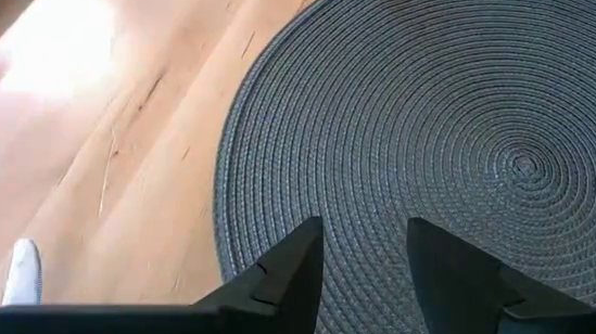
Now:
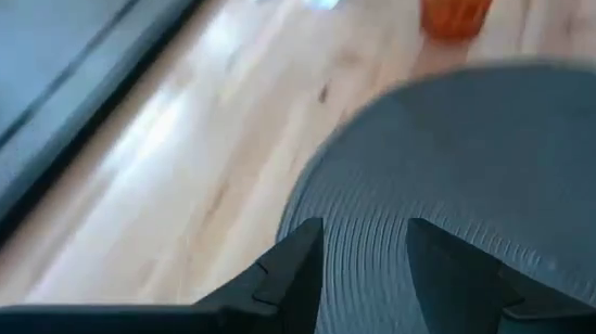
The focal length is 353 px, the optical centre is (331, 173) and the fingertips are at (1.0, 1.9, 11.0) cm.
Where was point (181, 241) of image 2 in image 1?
[104, 135]
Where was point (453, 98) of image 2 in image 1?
out of view
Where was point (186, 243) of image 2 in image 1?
[110, 137]
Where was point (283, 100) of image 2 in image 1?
out of view
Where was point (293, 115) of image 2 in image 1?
out of view
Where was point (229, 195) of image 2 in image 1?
[165, 86]
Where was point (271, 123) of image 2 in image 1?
[220, 3]
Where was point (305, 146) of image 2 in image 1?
[260, 35]
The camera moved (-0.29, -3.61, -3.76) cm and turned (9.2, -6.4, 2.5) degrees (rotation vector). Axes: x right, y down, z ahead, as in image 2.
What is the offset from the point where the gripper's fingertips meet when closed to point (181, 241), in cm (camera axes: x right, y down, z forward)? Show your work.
In image 1: (104, 135)
Lens distortion: small
With the camera's turn undone = (104, 135) rotated by (-9.2, 6.4, -2.5) degrees = (156, 201)
Parallax in y = 201 - 241 = -40 px
Pixels from centre = 201 - 173 = 28 px
Depth = (focal length * move down - pixels from centre * move ahead) / parallax = (353 * (-3.61) - 28 * (-3.76)) / (-40) = (-1274.33 - (-105.28)) / (-40) = -1169.05 / (-40) = 29.2 cm
Right of the camera = (x - centre x) * depth / focal length = (181 - 331) * 29.2 / 353 = -12.4 cm
Down from the camera = (y - centre y) * depth / focal length = (241 - 173) * 29.2 / 353 = 5.6 cm
From the fingertips = (right, down, depth) - fingertips = (-12.4, 5.6, 29.2) - (1.0, 1.9, 11.0) = (-13.4, 3.7, 18.2) cm
If I closed now, would that point be between the fingertips? no
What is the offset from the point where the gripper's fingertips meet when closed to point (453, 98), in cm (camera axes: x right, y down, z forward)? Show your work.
In image 1: out of view, so can't triangulate
Estimated depth ≈ 32.5 cm
Right of the camera = (x - centre x) * depth / focal length = (453 - 331) * 32.5 / 353 = 11.2 cm
Down from the camera = (y - centre y) * depth / focal length = (98 - 173) * 32.5 / 353 = -6.9 cm
From the fingertips = (right, down, depth) - fingertips = (11.2, -6.9, 32.5) - (1.0, 1.9, 11.0) = (10.2, -8.8, 21.5) cm
If I closed now, would that point be between the fingertips? no
